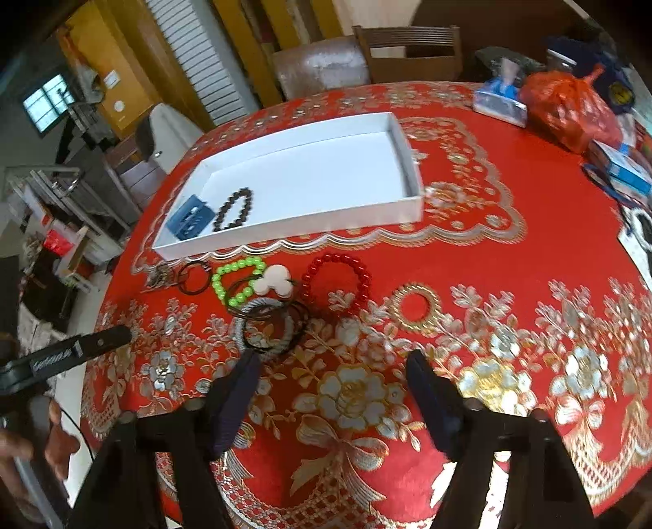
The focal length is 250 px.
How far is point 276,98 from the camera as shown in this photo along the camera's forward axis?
33.90 inches

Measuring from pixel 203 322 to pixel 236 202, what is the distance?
171 millimetres

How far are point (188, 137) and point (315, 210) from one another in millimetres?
841

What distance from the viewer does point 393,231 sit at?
23.0 centimetres

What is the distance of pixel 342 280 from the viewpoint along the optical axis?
8.58 inches

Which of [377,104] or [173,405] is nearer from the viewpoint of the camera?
[173,405]

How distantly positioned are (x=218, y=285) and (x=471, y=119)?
0.465m

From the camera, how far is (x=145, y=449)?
5.6 centimetres

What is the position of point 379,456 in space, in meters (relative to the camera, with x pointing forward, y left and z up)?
(0.144, -0.035, -0.116)

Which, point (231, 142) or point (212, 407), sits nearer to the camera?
point (212, 407)

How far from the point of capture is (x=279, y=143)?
13.87 inches

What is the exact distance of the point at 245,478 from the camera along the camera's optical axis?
153mm

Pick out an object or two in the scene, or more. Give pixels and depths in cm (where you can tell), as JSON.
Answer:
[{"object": "blue clip", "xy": [189, 217], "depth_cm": 30.8}, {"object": "white tray", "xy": [326, 219], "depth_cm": 23.2}, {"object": "grey braided ring", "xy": [267, 325]}]

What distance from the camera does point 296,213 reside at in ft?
0.892

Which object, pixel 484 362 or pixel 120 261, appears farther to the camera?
pixel 120 261

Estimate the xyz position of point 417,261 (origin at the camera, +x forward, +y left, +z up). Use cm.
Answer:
(20.9, -7.7, 2.4)

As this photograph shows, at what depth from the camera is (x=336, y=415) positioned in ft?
0.543

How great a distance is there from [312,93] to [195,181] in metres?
0.761
